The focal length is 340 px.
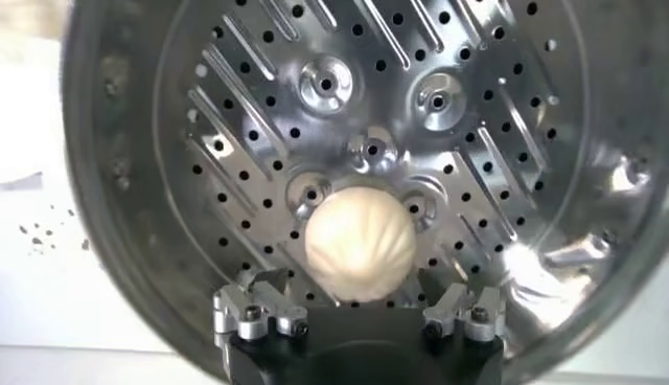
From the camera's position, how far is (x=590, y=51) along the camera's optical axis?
0.661ft

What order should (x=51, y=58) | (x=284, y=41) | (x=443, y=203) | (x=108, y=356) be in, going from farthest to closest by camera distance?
(x=108, y=356)
(x=51, y=58)
(x=443, y=203)
(x=284, y=41)

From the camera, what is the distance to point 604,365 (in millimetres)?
484

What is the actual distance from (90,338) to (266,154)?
0.41m

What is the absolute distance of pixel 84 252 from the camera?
409mm

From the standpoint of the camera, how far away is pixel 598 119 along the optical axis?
210 millimetres

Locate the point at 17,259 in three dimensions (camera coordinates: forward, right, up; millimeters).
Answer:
(411, -388, -80)

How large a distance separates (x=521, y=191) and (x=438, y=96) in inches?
3.60

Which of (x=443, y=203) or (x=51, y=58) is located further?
(x=51, y=58)

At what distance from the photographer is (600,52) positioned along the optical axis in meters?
0.20

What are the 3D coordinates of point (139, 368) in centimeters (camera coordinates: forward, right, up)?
(44.6, -26.2, -23.0)

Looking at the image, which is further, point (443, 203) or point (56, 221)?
point (56, 221)

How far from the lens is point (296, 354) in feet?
0.45

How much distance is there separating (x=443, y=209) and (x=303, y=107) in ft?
0.41

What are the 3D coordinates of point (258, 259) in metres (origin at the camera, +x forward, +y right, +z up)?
(0.271, -0.063, -0.052)

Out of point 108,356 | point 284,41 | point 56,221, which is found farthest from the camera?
point 108,356

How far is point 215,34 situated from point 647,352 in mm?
661

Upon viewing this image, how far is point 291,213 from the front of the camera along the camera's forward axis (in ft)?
0.82

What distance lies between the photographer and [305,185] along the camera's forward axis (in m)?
0.24

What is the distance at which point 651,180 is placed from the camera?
0.19 meters

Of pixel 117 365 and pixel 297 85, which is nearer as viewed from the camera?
pixel 297 85

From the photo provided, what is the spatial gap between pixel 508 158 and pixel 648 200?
0.258 ft

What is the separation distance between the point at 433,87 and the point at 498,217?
10.6 cm
